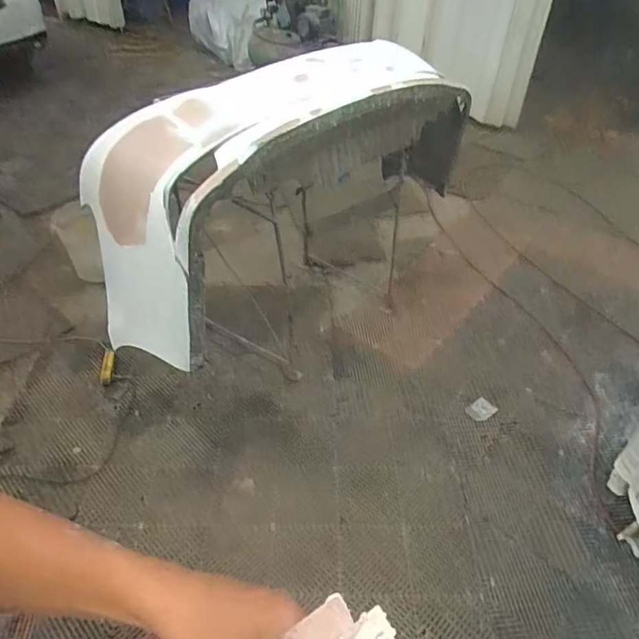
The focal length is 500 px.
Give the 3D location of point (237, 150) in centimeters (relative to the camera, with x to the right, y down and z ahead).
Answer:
(-20.9, -43.2, 128.4)

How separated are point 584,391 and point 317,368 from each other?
1035 millimetres

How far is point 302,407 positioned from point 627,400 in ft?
4.051

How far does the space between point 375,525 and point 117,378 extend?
1.088m

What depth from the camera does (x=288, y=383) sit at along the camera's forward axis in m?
1.973

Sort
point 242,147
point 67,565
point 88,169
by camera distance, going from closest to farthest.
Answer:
point 67,565 < point 242,147 < point 88,169

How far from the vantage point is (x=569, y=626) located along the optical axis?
54.70 inches

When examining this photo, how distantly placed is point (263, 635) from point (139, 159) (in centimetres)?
126.4

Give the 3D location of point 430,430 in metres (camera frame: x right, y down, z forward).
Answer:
(0.406, 0.406, 1.840)

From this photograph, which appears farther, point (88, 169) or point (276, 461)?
point (276, 461)

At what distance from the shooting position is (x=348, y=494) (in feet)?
5.318

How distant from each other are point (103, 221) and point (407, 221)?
6.081 ft

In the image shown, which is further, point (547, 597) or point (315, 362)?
point (315, 362)

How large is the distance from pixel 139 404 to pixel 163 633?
1.604 m

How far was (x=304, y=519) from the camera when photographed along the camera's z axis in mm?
1554

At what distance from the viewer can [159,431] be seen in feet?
5.921

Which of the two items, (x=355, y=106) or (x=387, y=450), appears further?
(x=387, y=450)

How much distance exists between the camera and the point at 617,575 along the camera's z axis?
4.874ft

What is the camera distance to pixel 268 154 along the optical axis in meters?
1.309

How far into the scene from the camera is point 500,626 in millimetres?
1359

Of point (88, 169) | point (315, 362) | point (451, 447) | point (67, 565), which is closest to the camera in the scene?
point (67, 565)

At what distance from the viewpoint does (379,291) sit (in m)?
2.458

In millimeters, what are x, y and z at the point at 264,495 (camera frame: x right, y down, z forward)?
(-177, 568, 1630)
